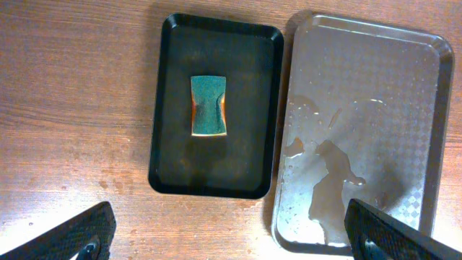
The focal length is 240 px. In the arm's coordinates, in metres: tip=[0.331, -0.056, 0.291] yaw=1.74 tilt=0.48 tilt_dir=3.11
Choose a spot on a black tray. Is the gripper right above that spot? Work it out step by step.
Black tray: pixel (209, 166)
Going straight down, the gripper lands at: (213, 152)
Offset right in the image ≈ -0.006 m
Offset up in the image ≈ -0.024 m
Image right, in the arm's axes = (cos(yaw), sin(yaw)) = (cos(1.74), sin(1.74)) = (-0.168, 0.986)
Image up, in the arm's axes = (-sin(yaw), cos(yaw)) = (-0.986, -0.168)
Move = offset right × image right + offset up × image up = -0.006 × (-0.168, 0.986) + (-0.024) × (-0.986, -0.168) = (0.025, -0.002) m
Target = tip + move = (0.331, -0.056) + (0.025, -0.002) = (0.356, -0.058) m
Length of the move = √(0.025² + (-0.002)²) = 0.025 m
Lined up (within 0.02 m)? 0.025 ≥ 0.02, so no
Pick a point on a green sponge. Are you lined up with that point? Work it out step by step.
Green sponge: pixel (207, 85)
Going straight down, the gripper lands at: (213, 152)
Offset right in the image ≈ -0.010 m
Offset up in the image ≈ 0.106 m
Image right, in the arm's axes = (cos(yaw), sin(yaw)) = (cos(1.74), sin(1.74)) = (-0.168, 0.986)
Image up, in the arm's axes = (-sin(yaw), cos(yaw)) = (-0.986, -0.168)
Move = offset right × image right + offset up × image up = -0.010 × (-0.168, 0.986) + 0.106 × (-0.986, -0.168) = (-0.103, -0.028) m
Target = tip + move = (0.331, -0.056) + (-0.103, -0.028) = (0.228, -0.084) m
Length of the move = √((-0.103)² + (-0.028)²) = 0.107 m
Lined up (within 0.02 m)? 0.107 ≥ 0.02, so no
